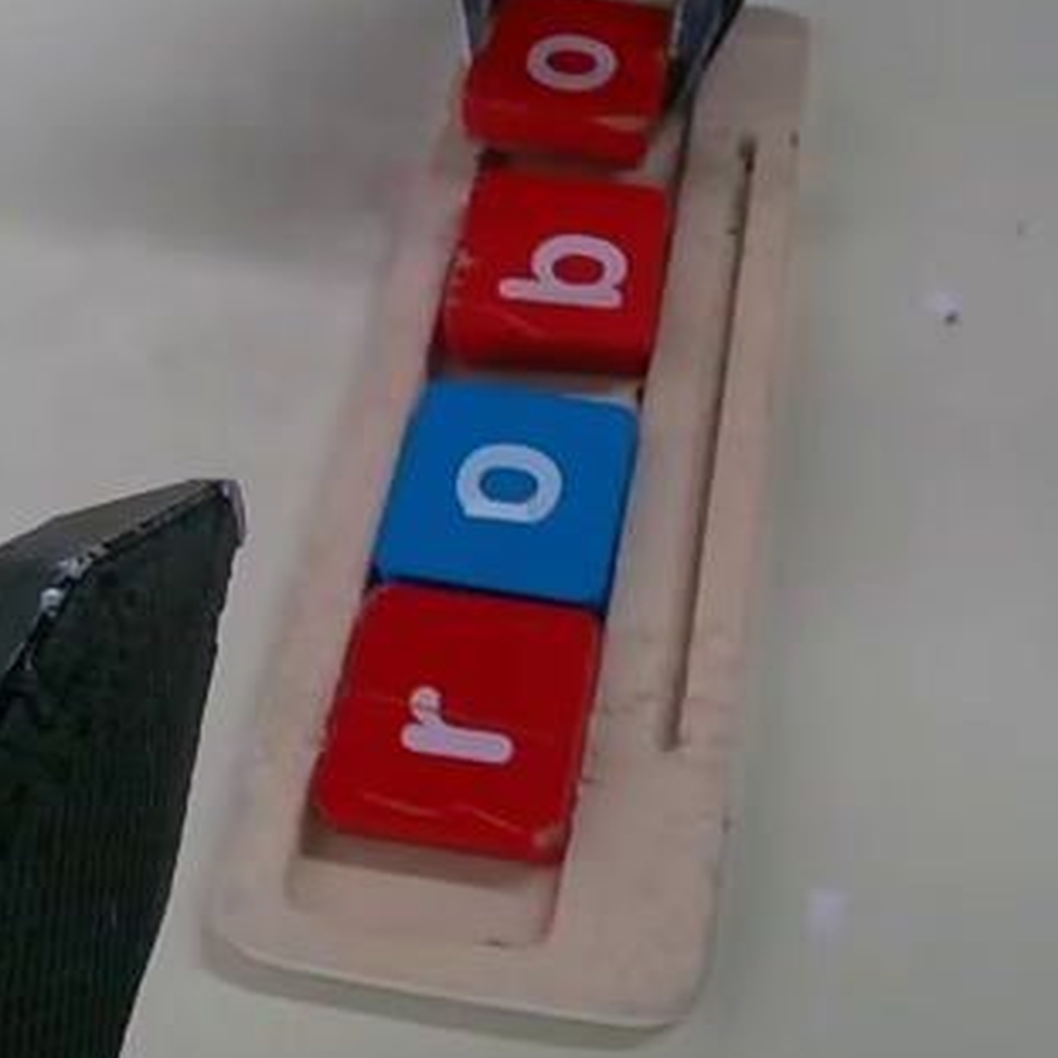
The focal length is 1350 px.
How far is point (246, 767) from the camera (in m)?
0.17
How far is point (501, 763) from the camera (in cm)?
16.0
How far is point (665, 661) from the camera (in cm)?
17.1
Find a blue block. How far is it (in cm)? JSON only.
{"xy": [508, 484], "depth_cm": 18.0}
